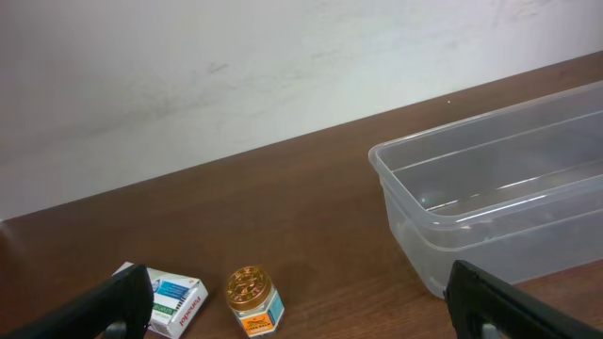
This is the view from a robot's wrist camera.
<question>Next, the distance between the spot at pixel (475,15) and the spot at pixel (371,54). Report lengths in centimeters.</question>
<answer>21.6cm</answer>
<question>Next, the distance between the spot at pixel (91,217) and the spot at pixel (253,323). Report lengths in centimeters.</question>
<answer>44.0cm</answer>
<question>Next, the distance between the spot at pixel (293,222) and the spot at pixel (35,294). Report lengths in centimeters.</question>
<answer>35.1cm</answer>
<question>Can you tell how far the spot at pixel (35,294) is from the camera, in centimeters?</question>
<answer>39.7cm</answer>
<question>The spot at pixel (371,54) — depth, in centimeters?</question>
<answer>58.6cm</answer>
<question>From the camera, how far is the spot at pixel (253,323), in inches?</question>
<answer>10.3in</answer>
